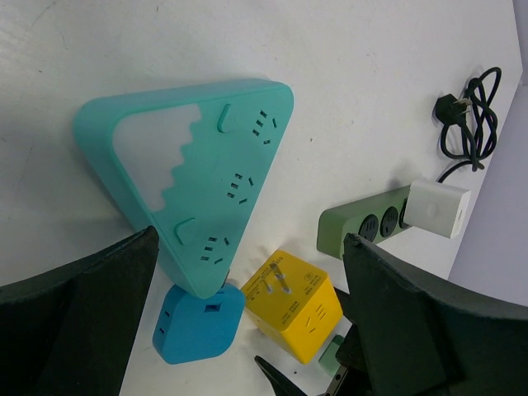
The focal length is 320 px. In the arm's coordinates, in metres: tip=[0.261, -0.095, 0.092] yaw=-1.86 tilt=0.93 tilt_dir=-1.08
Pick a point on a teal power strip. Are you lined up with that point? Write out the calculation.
Teal power strip: at (182, 157)
Spot straight below the gripper: (197, 215)
Offset right in the picture ≈ -0.010 m
Offset up in the picture ≈ 0.035 m
Picture right, in the arm's axes = (cos(yaw), sin(yaw)) = (cos(-1.86), sin(-1.86)) = (-0.285, -0.958)
Picture up, in the arm's axes = (-sin(yaw), cos(yaw)) = (0.958, -0.285)
Move = offset right × picture right + offset up × picture up = -0.010 × (-0.285, -0.958) + 0.035 × (0.958, -0.285) = (0.036, 0.000) m
Target = tip + move = (0.261, -0.095) + (0.036, 0.000) = (0.297, -0.095) m
Length of the move = √(0.036² + 0.000²) = 0.036 m
Lined up (within 0.02 m)? 0.036 ≥ 0.02, so no
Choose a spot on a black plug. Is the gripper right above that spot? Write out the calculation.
Black plug: at (451, 109)
Spot straight below the gripper: (197, 215)
Offset right in the picture ≈ 0.401 m
Offset up in the picture ≈ 0.060 m
Picture right, in the arm's axes = (cos(yaw), sin(yaw)) = (cos(-1.86), sin(-1.86)) = (-0.285, -0.958)
Picture up, in the arm's axes = (-sin(yaw), cos(yaw)) = (0.958, -0.285)
Move = offset right × picture right + offset up × picture up = 0.401 × (-0.285, -0.958) + 0.060 × (0.958, -0.285) = (-0.057, -0.401) m
Target = tip + move = (0.261, -0.095) + (-0.057, -0.401) = (0.204, -0.496) m
Length of the move = √((-0.057)² + (-0.401)²) = 0.405 m
Lined up (within 0.02 m)? 0.405 ≥ 0.02, so no
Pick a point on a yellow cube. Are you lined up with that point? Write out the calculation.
Yellow cube: at (292, 303)
Spot straight below the gripper: (197, 215)
Offset right in the picture ≈ 0.076 m
Offset up in the picture ≈ -0.088 m
Picture right, in the arm's axes = (cos(yaw), sin(yaw)) = (cos(-1.86), sin(-1.86)) = (-0.285, -0.958)
Picture up, in the arm's axes = (-sin(yaw), cos(yaw)) = (0.958, -0.285)
Move = offset right × picture right + offset up × picture up = 0.076 × (-0.285, -0.958) + (-0.088) × (0.958, -0.285) = (-0.106, -0.048) m
Target = tip + move = (0.261, -0.095) + (-0.106, -0.048) = (0.155, -0.143) m
Length of the move = √((-0.106)² + (-0.048)²) = 0.116 m
Lined up (within 0.02 m)? 0.116 ≥ 0.02, so no
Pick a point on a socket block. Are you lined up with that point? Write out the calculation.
Socket block: at (374, 218)
Spot straight below the gripper: (197, 215)
Offset right in the picture ≈ 0.217 m
Offset up in the picture ≈ -0.052 m
Picture right, in the arm's axes = (cos(yaw), sin(yaw)) = (cos(-1.86), sin(-1.86)) = (-0.285, -0.958)
Picture up, in the arm's axes = (-sin(yaw), cos(yaw)) = (0.958, -0.285)
Move = offset right × picture right + offset up × picture up = 0.217 × (-0.285, -0.958) + (-0.052) × (0.958, -0.285) = (-0.112, -0.193) m
Target = tip + move = (0.261, -0.095) + (-0.112, -0.193) = (0.149, -0.288) m
Length of the move = √((-0.112)² + (-0.193)²) = 0.223 m
Lined up (within 0.02 m)? 0.223 ≥ 0.02, so no
